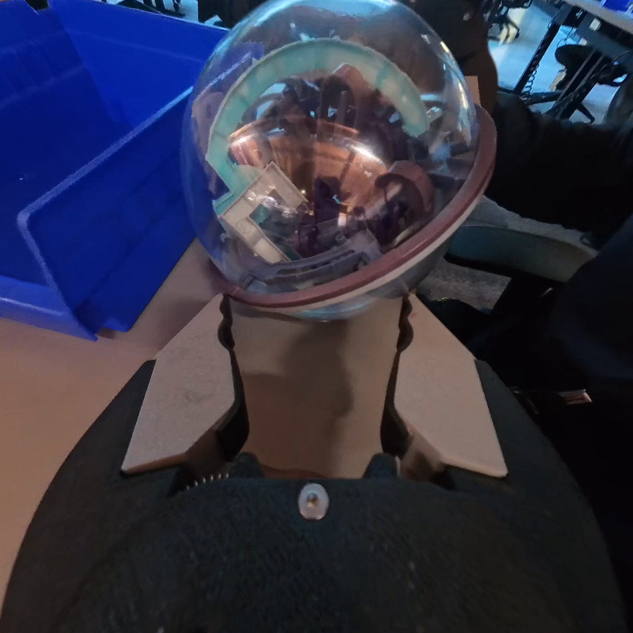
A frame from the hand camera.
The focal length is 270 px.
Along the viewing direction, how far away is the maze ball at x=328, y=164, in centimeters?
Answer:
About 9.6 centimeters.
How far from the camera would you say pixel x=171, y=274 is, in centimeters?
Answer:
Somewhere near 21.8 centimeters.
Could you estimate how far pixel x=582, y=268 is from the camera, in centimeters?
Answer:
Maybe 23.8 centimeters.
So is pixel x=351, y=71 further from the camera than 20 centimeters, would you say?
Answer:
no
